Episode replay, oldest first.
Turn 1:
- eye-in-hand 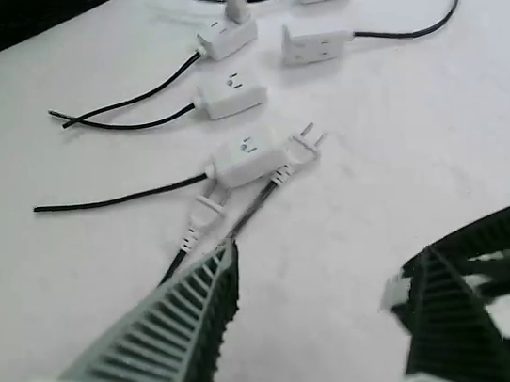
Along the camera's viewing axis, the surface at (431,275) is 10.7 centimeters out.
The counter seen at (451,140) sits 27.0 centimeters from the camera.
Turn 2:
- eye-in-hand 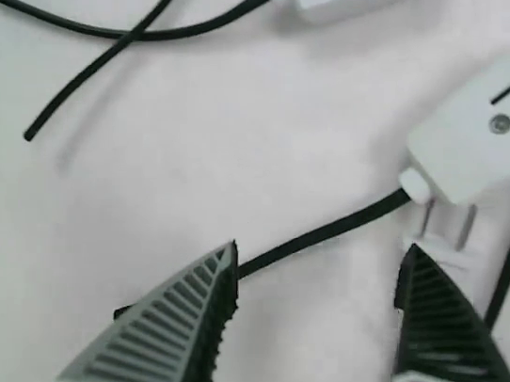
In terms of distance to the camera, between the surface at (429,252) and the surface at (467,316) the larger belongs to the surface at (429,252).
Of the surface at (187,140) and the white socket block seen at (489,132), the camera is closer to the white socket block seen at (489,132).
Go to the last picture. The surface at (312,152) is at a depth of 13.1 centimeters.
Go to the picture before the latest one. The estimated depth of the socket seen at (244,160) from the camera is 27.3 centimeters.
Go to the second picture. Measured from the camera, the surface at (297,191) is 13.5 centimeters away.
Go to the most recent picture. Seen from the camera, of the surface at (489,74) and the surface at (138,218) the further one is the surface at (138,218).
